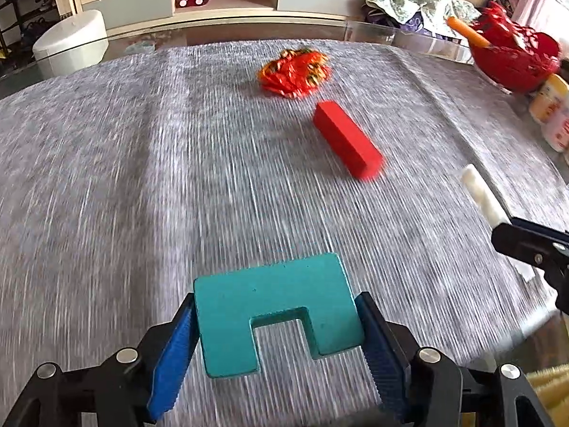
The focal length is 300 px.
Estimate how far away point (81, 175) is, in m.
0.200
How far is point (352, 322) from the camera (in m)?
0.101
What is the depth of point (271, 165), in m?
0.220
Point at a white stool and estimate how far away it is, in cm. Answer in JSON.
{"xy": [71, 40], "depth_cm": 70.6}
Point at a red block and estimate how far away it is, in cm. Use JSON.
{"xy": [346, 140], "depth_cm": 21.6}
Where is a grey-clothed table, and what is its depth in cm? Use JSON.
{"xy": [88, 202], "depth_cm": 18.8}
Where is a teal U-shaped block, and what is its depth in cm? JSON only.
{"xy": [277, 312], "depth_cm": 10.2}
